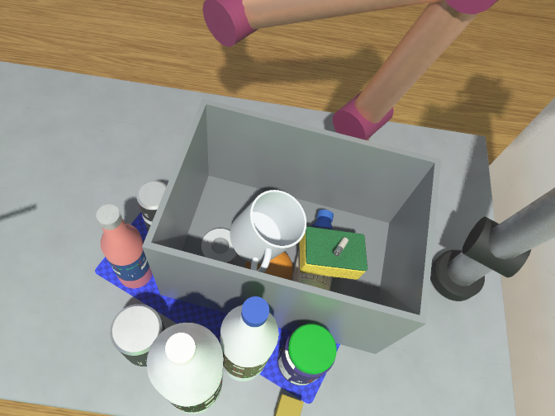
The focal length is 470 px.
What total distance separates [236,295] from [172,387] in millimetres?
210

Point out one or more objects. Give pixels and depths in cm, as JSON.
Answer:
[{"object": "mug", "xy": [272, 224], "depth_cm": 78.9}, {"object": "bottle", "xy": [248, 339], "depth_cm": 56.5}]

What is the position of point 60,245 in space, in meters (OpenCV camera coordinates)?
(-0.386, 0.067, 0.829)

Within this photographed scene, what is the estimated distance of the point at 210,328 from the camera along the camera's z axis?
2.603 ft

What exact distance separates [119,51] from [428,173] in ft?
5.05

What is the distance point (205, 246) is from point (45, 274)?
0.915ft

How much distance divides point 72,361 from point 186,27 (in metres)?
1.59

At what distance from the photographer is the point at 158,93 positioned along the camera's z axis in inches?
39.53

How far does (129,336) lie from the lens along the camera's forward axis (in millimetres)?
667

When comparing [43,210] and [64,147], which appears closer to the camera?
[43,210]

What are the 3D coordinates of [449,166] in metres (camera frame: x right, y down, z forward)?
(0.359, -0.087, 1.000)

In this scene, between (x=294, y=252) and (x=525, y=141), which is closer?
(x=294, y=252)

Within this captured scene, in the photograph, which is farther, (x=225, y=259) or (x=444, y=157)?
(x=444, y=157)

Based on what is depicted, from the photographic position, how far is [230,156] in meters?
0.84

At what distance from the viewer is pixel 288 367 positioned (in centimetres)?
69.5

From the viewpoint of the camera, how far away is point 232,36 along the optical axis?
2.225 feet

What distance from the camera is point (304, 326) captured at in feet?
2.25

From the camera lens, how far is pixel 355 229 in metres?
0.90
